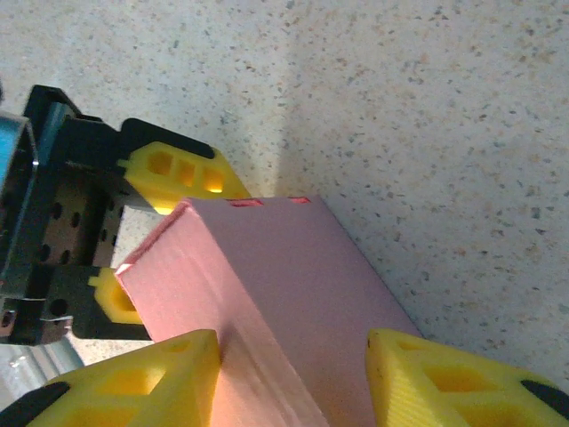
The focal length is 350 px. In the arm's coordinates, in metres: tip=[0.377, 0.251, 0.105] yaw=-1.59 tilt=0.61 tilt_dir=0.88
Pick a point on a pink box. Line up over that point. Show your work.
Pink box: at (265, 271)
Spot straight below the gripper: (291, 346)
Offset right in the image ≈ -0.011 m
Offset up in the image ≈ 0.018 m
Image right, in the arm's axes = (cos(yaw), sin(yaw)) = (cos(-1.59), sin(-1.59)) = (-0.019, -1.000)
Image up, in the arm's axes = (-sin(yaw), cos(yaw)) = (1.000, -0.019)
Move = offset right * image right + offset up * image up = -0.011 * (-0.019, -1.000) + 0.018 * (1.000, -0.019) = (0.018, 0.011) m
Target = tip + move = (0.377, 0.251) + (0.018, 0.011) = (0.395, 0.262) m
Length of the move = sqrt(0.018^2 + 0.011^2) = 0.021 m
Lined up already (within 0.02 m)? 0.021 >= 0.02, so no
